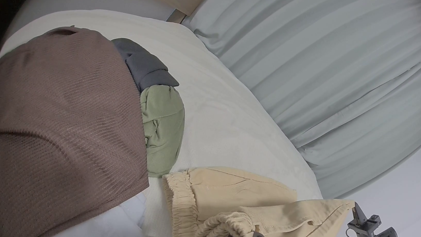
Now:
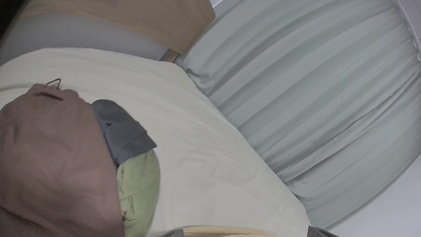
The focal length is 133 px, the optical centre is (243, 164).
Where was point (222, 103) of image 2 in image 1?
[233, 64]
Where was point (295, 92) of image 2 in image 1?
[311, 54]
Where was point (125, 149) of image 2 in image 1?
[149, 76]
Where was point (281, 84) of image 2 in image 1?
[296, 45]
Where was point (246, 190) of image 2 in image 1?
[265, 145]
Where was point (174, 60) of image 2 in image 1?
[181, 21]
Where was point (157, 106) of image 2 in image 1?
[172, 56]
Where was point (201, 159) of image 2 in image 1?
[221, 108]
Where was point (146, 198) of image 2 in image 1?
[173, 127]
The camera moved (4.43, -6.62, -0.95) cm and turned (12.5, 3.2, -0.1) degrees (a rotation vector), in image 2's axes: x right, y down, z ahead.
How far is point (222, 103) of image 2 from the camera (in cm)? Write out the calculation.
In image 1: (233, 64)
Lens distortion: too large to triangulate
Depth ≈ 101.6 cm
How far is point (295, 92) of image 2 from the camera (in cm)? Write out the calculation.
In image 1: (311, 54)
Lens distortion: too large to triangulate
Depth ≈ 94.2 cm
